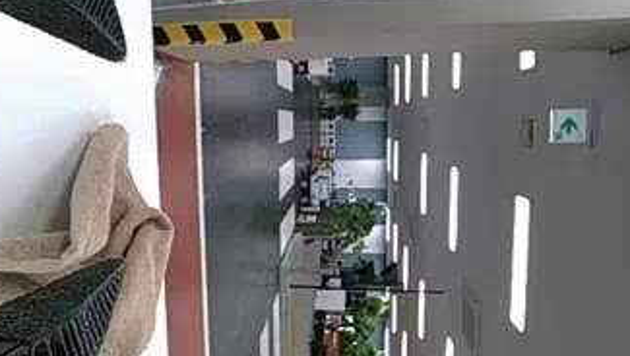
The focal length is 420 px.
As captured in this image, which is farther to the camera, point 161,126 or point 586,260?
point 586,260

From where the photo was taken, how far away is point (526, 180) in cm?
392.9

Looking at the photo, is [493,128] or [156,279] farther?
[493,128]

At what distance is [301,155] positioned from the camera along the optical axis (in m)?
9.775

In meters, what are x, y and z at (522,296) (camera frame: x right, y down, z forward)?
(1.896, 1.091, 4.016)

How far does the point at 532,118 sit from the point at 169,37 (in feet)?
10.382

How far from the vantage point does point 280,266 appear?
6708mm

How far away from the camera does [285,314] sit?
693.3cm

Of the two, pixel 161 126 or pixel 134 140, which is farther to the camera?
pixel 161 126

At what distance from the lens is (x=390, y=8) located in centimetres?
193.1

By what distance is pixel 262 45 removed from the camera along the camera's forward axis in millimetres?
2253

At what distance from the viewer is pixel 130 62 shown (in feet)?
1.576

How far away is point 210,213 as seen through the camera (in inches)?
131.72

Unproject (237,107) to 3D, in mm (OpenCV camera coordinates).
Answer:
(-791, -720, 4188)

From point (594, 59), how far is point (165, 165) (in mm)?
2856

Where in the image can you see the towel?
(111, 209)

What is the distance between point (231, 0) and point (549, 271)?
3206 millimetres

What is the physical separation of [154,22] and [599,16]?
2057mm
